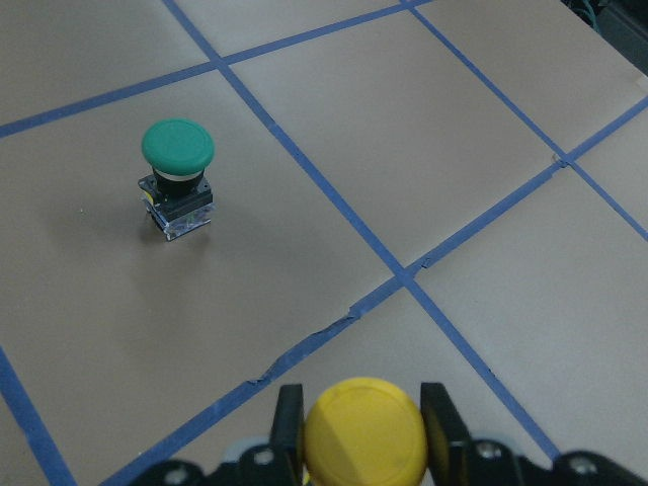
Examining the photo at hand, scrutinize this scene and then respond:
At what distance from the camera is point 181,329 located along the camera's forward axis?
28.7cm

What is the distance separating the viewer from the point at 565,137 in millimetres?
474

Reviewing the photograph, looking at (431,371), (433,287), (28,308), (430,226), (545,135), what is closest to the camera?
(28,308)

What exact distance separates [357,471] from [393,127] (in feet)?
1.10

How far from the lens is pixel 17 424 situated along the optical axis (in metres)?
0.24

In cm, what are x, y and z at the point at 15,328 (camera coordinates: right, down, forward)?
(-17.5, 4.8, 26.4)

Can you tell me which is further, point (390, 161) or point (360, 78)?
point (360, 78)

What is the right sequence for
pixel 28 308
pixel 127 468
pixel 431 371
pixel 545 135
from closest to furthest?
pixel 127 468 < pixel 28 308 < pixel 431 371 < pixel 545 135

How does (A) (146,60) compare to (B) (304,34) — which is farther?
(B) (304,34)

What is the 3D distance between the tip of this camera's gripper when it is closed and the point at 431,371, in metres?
0.17

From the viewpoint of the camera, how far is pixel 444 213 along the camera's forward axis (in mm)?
385

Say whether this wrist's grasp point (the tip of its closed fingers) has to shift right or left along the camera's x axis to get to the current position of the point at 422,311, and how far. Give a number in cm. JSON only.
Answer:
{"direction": "right", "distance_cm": 5.7}

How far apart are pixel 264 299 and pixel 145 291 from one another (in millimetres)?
74

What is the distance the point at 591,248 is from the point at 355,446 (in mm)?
355

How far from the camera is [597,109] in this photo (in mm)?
512

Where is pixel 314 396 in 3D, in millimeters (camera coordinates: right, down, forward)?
(-7, 94, 288)

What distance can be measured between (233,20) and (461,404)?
376 mm

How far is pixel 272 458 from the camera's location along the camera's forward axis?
111 mm

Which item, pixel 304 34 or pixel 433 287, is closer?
pixel 433 287

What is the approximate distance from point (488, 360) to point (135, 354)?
0.23 metres

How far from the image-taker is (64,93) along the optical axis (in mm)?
347

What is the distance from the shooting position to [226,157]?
0.36 m

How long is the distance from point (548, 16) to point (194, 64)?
44.7cm

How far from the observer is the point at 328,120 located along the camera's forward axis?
402 mm

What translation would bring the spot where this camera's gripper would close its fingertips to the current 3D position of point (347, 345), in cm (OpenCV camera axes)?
(0.2, 1.0, 14.9)

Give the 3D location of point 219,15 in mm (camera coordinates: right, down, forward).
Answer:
(-98, -208, 429)

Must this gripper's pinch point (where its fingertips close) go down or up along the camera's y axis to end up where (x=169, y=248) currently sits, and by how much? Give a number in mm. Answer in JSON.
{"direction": "up", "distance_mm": 54}
